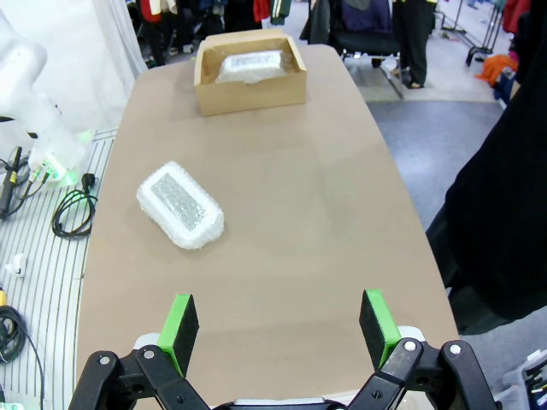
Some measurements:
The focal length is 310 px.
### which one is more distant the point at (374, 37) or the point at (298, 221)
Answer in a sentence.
Comparing the point at (374, 37) with the point at (298, 221), the object at greater depth is the point at (374, 37).

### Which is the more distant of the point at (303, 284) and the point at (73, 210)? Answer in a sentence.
As for the point at (303, 284) and the point at (73, 210), the farther away is the point at (73, 210).

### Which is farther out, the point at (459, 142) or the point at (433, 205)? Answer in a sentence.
Between the point at (433, 205) and the point at (459, 142), the one that lies farther from the camera is the point at (459, 142).

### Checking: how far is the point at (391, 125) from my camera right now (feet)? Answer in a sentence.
The distance between the lens and the point at (391, 125) is 6.4 feet.

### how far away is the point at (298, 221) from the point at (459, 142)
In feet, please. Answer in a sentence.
The distance of the point at (459, 142) from the point at (298, 221) is about 6.2 feet.

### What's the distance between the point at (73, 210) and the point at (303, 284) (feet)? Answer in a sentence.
A straight line from the point at (73, 210) to the point at (303, 284) would be 2.1 feet long.

